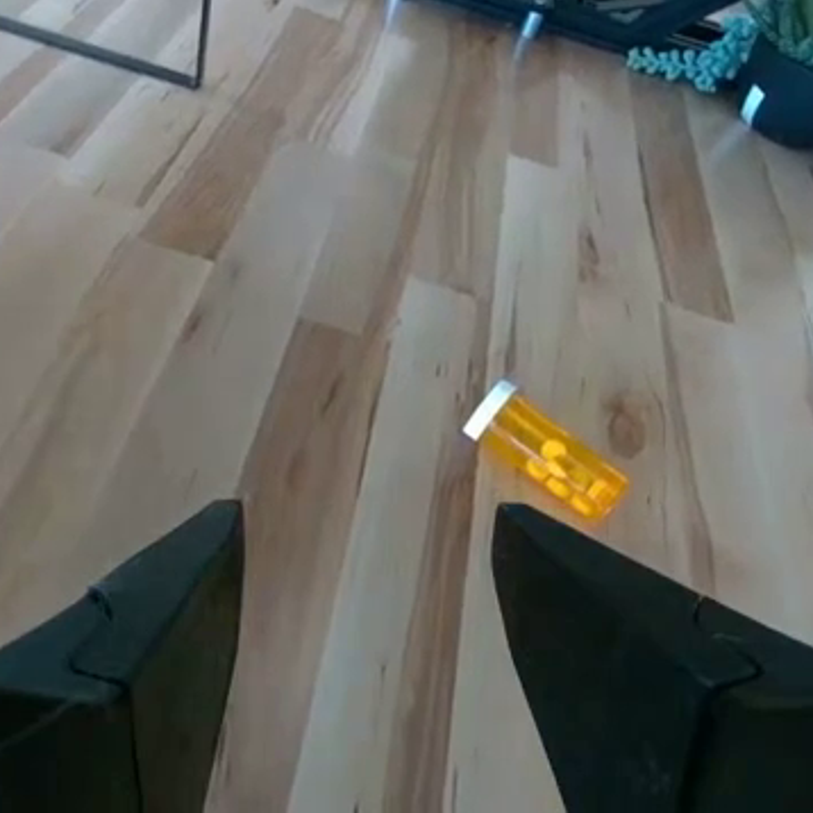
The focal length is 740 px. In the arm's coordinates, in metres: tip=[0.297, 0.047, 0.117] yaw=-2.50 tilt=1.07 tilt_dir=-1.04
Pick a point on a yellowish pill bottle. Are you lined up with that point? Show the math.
Yellowish pill bottle: at (509, 428)
Spot straight below the gripper: (266, 780)
Offset right in the image ≈ 0.091 m
Offset up in the image ≈ 0.130 m
Image right, in the arm's axes = (cos(yaw), sin(yaw)) = (cos(-2.50), sin(-2.50)) = (-0.801, -0.598)
Image up, in the arm's axes = (-sin(yaw), cos(yaw)) = (0.598, -0.801)
Move = offset right · image right + offset up · image up = 0.091 · (-0.801, -0.598) + 0.130 · (0.598, -0.801) = (0.005, -0.159) m
New position = tip + move = (0.297, 0.047) + (0.005, -0.159) = (0.302, -0.112) m
Distance to move = √(0.005² + (-0.159)²) = 0.159 m
Lined up (within 0.02 m)? 0.159 ≥ 0.02, so no
